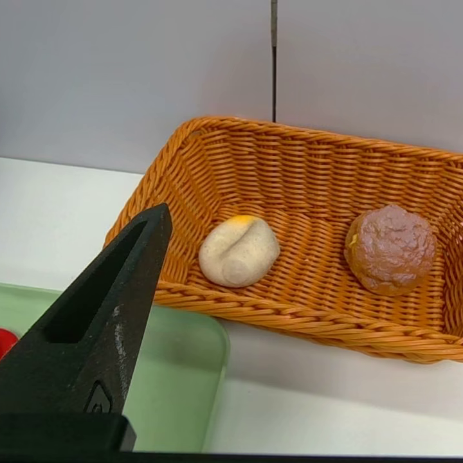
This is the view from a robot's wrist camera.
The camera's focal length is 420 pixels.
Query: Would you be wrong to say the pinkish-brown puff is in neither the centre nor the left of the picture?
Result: no
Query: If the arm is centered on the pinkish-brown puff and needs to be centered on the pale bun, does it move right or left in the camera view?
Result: left
